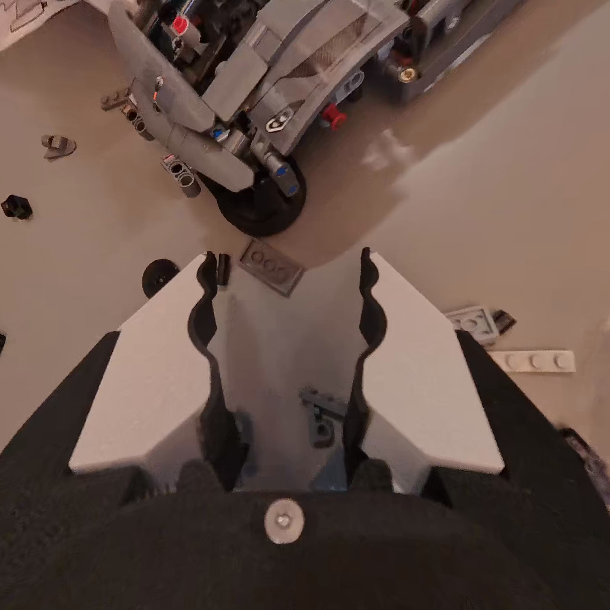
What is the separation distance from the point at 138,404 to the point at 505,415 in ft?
0.246

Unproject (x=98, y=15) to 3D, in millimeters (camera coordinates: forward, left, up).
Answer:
(204, 136, 189)

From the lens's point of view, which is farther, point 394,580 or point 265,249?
point 265,249

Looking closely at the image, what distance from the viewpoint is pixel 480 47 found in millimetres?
149

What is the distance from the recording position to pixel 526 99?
5.68 inches

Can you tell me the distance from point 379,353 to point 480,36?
0.147 meters

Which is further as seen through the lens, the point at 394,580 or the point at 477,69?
the point at 477,69

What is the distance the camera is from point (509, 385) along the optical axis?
0.260ft

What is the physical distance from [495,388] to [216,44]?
0.151m

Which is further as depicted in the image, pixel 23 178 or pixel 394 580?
pixel 23 178

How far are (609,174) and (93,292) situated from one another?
0.833 feet

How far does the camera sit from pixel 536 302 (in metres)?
0.141

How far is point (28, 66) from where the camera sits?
0.217m

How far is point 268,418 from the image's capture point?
16.5 centimetres

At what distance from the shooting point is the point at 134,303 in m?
0.187

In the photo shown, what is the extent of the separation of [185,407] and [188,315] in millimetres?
31

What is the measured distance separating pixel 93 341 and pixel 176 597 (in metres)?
0.183

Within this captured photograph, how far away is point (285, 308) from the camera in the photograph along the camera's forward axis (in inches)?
6.53

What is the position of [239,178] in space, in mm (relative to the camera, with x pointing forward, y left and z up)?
(121, 25, 46)

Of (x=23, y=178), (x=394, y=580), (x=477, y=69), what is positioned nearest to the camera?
(x=394, y=580)

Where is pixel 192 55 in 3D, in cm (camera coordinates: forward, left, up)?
(13.0, 4.6, 10.2)

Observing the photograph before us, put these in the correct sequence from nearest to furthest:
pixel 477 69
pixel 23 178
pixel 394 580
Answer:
pixel 394 580, pixel 477 69, pixel 23 178

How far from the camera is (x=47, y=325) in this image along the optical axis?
201 mm
